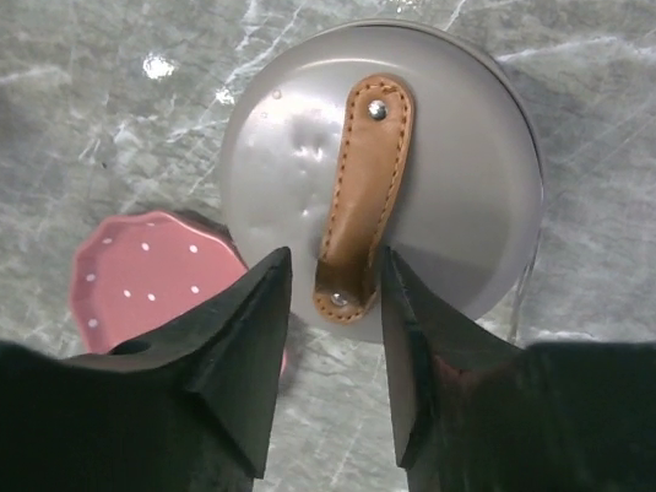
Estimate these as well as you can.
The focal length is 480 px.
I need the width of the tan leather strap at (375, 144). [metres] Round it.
0.02

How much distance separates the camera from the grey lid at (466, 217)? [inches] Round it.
6

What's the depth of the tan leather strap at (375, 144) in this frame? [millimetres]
136

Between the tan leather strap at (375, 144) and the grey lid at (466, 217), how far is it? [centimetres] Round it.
3

